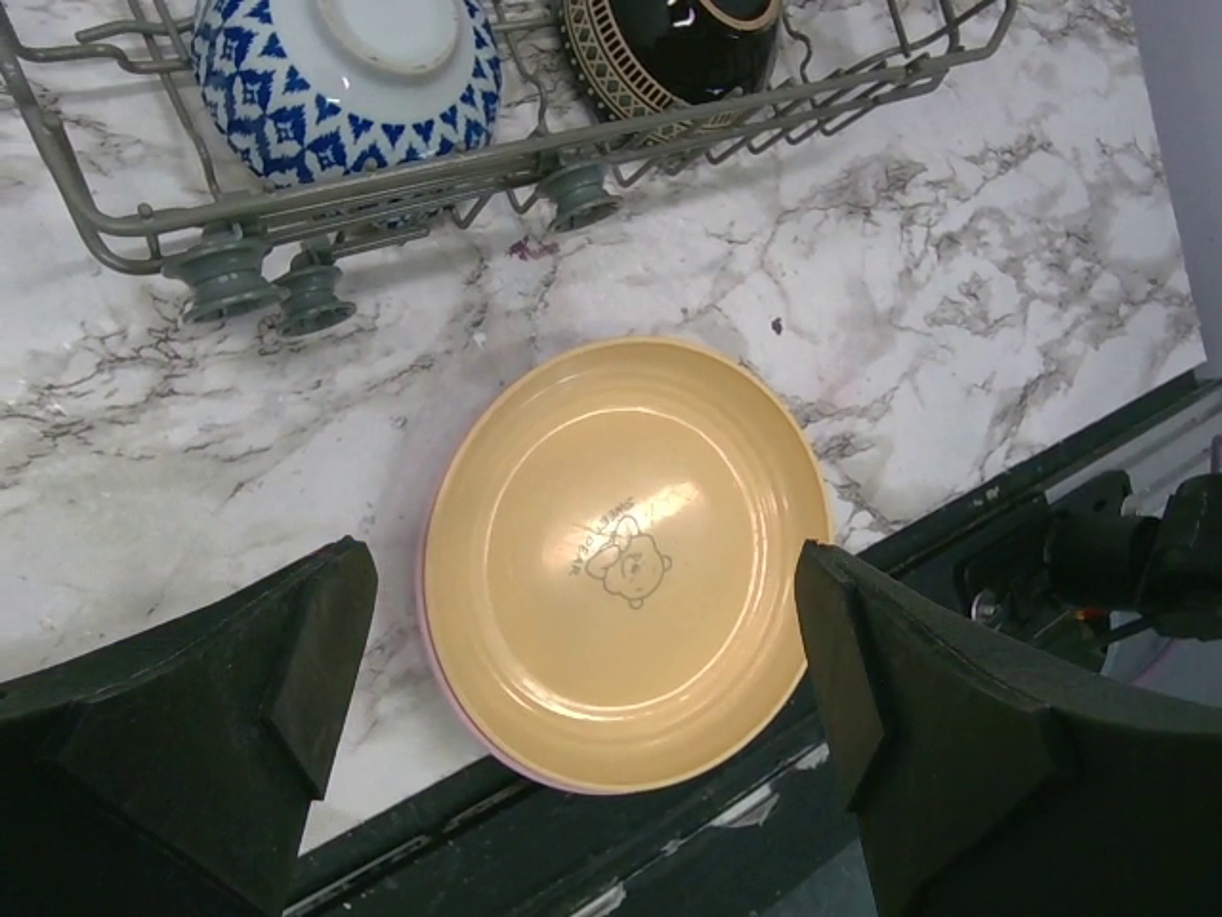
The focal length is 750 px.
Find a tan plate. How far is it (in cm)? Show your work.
Pixel: (625, 514)
Edges: (579, 788), (667, 340)
Apparent size = sqrt((667 - 579)^2 + (788 - 340)^2) = 457 px
Actual size: about 19.6 cm
Depth = focal length * actual size / apparent size = 750 * 19.6 / 457 = 32.2 cm
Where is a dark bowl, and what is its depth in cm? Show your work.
Pixel: (646, 56)
Edges: (569, 59), (774, 59)
Apparent size = 774 - 569 = 205 px
Actual size: about 9.5 cm
Depth = focal length * actual size / apparent size = 750 * 9.5 / 205 = 34.8 cm
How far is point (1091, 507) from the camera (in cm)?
53.7
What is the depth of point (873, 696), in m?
0.11
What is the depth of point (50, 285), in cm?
26.1
